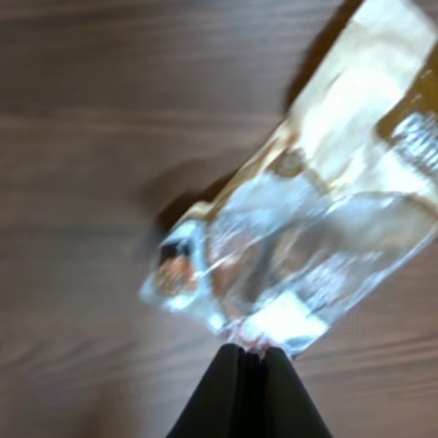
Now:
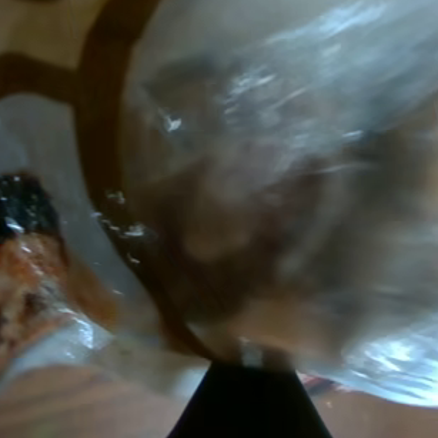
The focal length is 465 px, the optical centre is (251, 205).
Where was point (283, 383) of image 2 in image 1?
on the gripper
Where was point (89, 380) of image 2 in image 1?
[179, 341]
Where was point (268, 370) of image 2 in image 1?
on the gripper
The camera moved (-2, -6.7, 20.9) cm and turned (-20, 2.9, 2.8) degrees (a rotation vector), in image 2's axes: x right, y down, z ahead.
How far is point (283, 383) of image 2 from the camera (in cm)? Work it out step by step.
In image 1: it moves with the camera, so can't triangulate
Depth by eye ≈ 7.5 cm
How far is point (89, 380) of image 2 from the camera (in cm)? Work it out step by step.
In image 1: (179, 341)
Lens distortion: small
With the camera's turn undone = (179, 341) rotated by (20, -2.9, -2.8) degrees = (160, 179)
Parallax in y = 179 − 380 = -201 px
Pixels from centre = 179 − 205 = -26 px
Depth = (focal length × move down − pixels from centre × move ahead) / parallax = (465 × (-6.7) − (-26) × 20.9) / (-201) = (-3115.5 − (-543.4)) / (-201) = -2572.1 / (-201) = 12.8 cm
